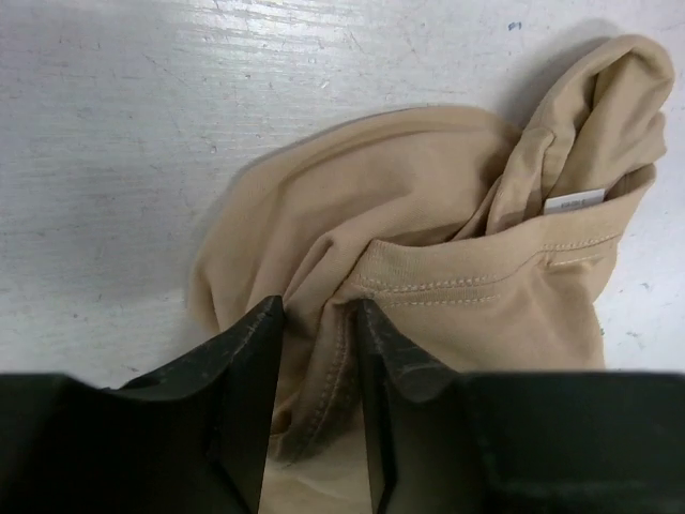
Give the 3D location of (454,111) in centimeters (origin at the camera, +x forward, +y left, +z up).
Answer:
(17.8, -5.1, 6.4)

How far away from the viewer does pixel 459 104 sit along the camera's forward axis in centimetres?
18.1

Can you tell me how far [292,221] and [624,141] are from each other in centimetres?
15.8

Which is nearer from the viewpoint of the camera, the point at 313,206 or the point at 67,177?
the point at 67,177

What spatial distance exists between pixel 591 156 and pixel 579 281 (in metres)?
0.056

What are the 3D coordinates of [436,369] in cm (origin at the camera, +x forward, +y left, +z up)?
(8.4, -2.0, -2.2)

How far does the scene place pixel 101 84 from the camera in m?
0.130

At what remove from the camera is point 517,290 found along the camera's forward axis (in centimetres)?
16.6

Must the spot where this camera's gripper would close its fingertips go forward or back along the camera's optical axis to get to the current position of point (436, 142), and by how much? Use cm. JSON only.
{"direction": "forward", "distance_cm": 2.5}

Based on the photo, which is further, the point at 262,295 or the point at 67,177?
the point at 262,295

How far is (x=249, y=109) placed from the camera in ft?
0.492

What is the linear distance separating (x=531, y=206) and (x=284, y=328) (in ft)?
0.394

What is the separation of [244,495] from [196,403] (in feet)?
0.153

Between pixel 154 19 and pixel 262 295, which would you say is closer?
pixel 154 19

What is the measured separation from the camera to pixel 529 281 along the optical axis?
17.4cm

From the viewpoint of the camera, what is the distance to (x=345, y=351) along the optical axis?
0.481 ft

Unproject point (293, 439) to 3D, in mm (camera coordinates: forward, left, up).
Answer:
(148, 14, -63)

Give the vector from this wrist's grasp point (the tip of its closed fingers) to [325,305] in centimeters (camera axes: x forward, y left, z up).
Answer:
(0.1, -0.2, 0.1)

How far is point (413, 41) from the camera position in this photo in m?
0.162

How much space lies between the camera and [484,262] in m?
0.156

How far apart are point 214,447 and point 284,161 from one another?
0.110 metres

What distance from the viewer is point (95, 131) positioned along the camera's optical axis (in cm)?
13.5

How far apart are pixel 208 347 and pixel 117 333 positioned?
0.090 metres

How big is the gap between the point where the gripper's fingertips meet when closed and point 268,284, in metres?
0.028

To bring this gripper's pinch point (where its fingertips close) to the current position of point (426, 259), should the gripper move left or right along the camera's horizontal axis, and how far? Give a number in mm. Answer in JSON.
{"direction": "right", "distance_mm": 38}
